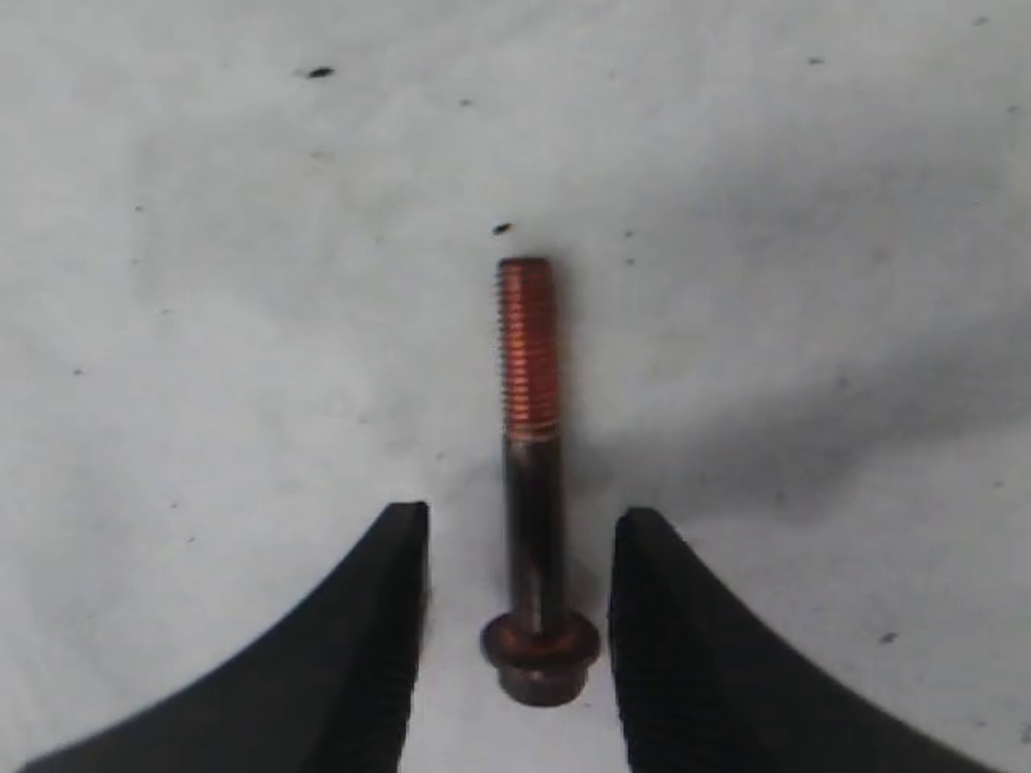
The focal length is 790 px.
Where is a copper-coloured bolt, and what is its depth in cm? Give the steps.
Location: (532, 467)
Endpoints: (540, 258), (540, 706)
Apparent size = 706 − 258 = 448 px
Actual size ≈ 7.5 cm
Depth = focal length × actual size ÷ apparent size = 790 × 7.5 ÷ 448 = 13.2 cm
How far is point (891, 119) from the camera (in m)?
0.124
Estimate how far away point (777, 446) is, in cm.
13.6
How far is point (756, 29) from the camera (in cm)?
12.4
